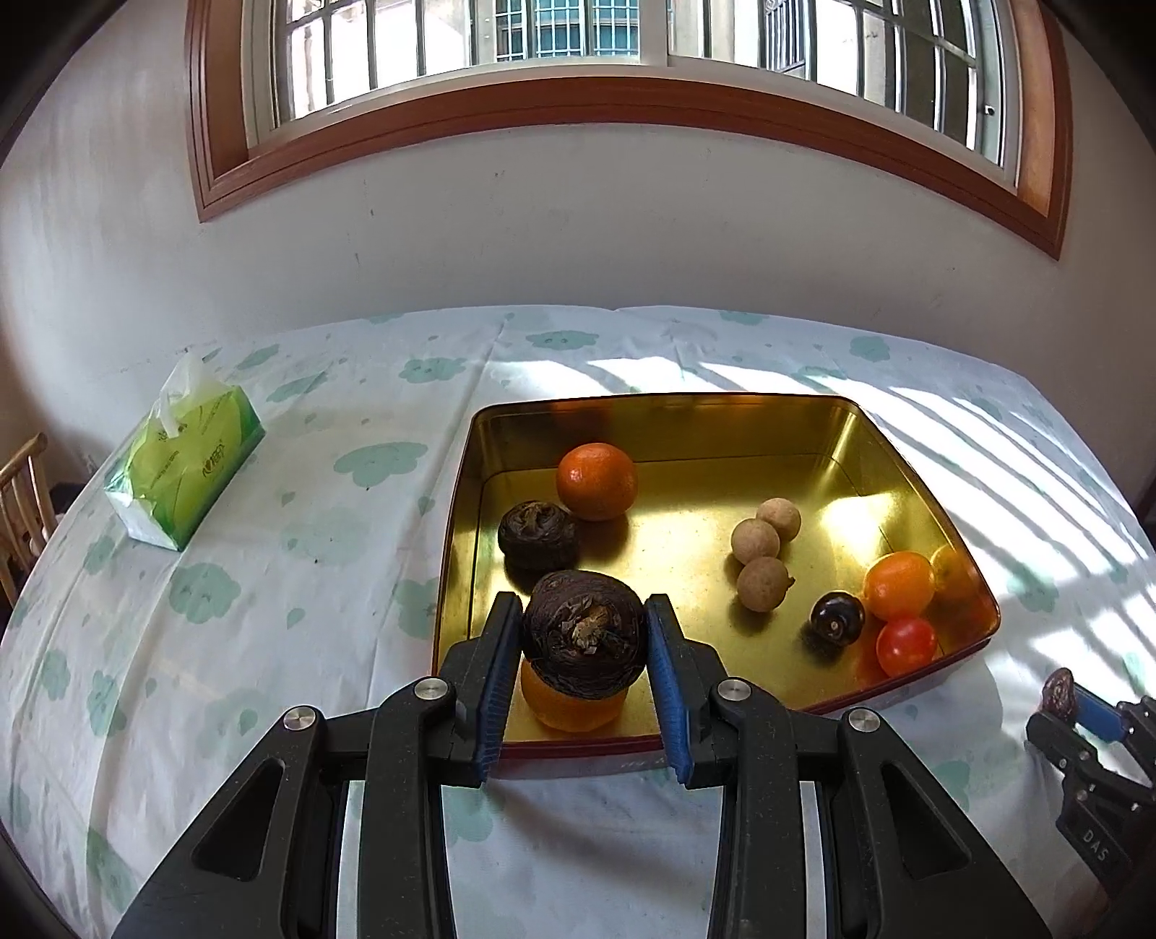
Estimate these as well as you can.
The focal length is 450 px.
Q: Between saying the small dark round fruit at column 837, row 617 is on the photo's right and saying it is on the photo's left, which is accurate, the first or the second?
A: The first
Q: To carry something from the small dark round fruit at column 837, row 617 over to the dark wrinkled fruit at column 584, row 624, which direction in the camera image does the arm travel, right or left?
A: Left
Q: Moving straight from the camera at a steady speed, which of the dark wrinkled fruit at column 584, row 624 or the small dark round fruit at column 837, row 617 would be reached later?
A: The small dark round fruit
